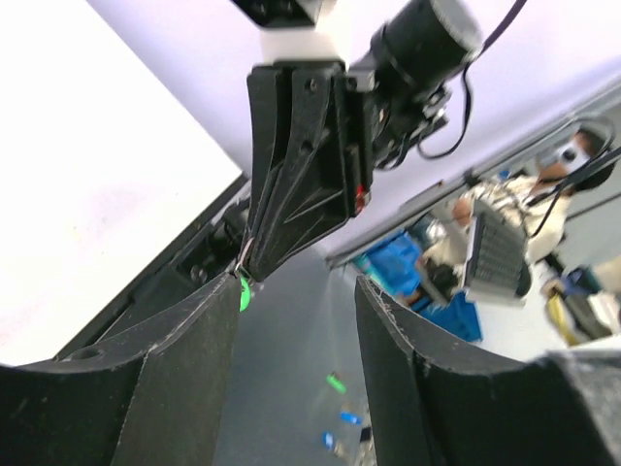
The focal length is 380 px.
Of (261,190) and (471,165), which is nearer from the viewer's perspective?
(261,190)

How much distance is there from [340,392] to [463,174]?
522 mm

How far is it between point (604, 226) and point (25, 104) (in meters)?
3.73

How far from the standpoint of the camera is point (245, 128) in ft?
2.89

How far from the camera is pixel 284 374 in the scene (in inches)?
27.40

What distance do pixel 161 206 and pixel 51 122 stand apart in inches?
8.00

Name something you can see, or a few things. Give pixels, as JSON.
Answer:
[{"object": "keyring", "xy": [245, 292]}]

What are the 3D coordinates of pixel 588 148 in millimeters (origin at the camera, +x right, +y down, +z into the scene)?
(512, -163, 689)

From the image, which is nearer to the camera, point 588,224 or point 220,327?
point 220,327

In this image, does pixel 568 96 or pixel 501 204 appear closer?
pixel 568 96

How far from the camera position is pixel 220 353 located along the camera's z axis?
0.12 metres

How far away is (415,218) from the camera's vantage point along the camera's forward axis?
2.824 ft

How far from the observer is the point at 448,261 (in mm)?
1579

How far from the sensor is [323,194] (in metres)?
0.24

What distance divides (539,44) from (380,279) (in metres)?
0.73

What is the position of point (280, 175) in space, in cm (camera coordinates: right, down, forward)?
(-1.6, -3.5, 21.8)

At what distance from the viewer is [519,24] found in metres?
0.63

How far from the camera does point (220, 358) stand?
0.12m
